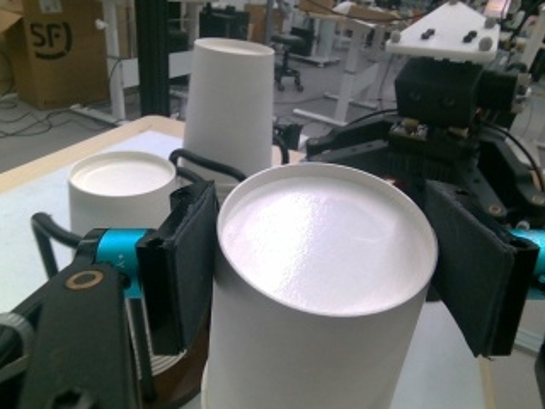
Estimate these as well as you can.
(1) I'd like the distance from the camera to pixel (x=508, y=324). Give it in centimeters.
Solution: Its depth is about 7 centimeters.
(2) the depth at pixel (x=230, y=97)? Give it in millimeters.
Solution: Looks like 241 millimeters.
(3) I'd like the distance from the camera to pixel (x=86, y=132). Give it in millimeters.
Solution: Estimated at 2110 millimeters.
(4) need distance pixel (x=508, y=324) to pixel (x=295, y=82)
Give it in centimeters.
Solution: Around 362 centimeters, point to point.
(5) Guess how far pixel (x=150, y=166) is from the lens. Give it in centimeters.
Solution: Approximately 21 centimeters.
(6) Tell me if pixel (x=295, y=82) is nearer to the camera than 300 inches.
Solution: yes
